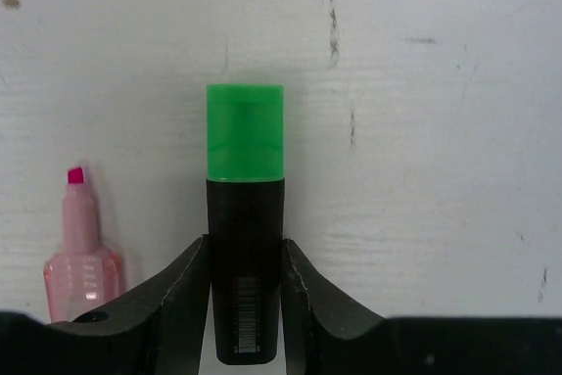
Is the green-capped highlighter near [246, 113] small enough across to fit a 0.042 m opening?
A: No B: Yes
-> B
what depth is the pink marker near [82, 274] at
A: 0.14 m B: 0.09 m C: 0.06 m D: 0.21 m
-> A
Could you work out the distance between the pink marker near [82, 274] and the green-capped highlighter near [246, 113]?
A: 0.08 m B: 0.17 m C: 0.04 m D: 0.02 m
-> A
